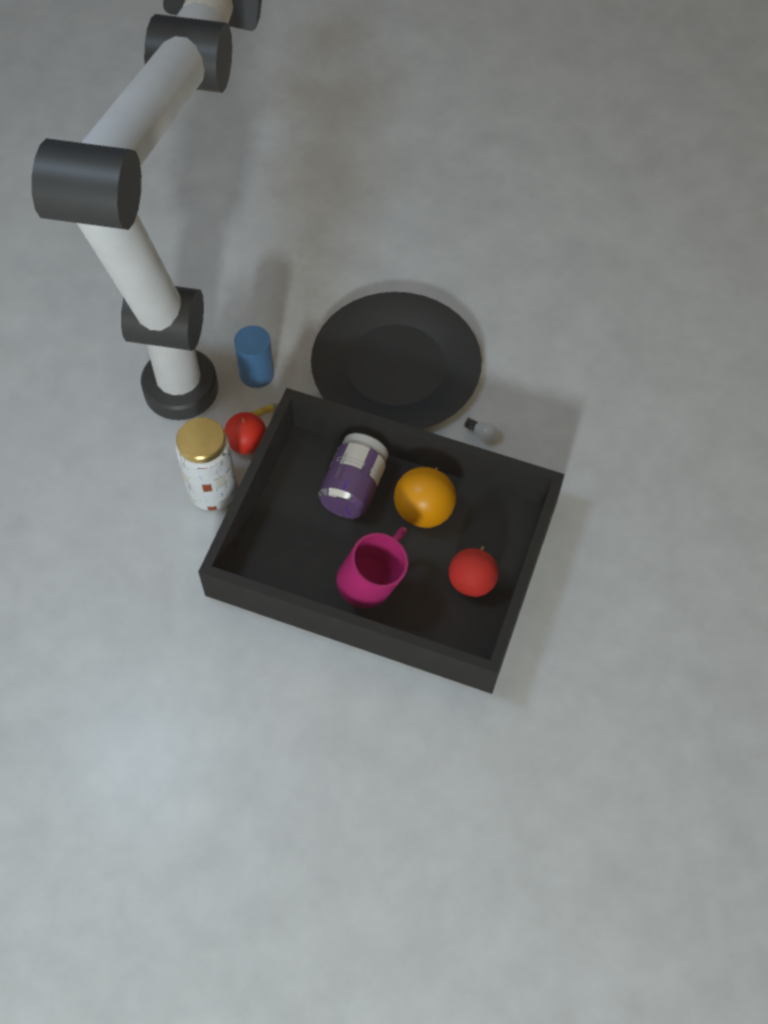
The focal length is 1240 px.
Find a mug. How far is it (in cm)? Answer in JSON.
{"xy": [375, 566], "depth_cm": 163.0}
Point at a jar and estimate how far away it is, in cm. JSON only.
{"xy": [206, 463], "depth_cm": 160.4}
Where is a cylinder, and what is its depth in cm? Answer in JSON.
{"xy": [254, 356], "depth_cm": 173.9}
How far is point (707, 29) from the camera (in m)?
2.168
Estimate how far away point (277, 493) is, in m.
1.723
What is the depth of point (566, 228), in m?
1.954
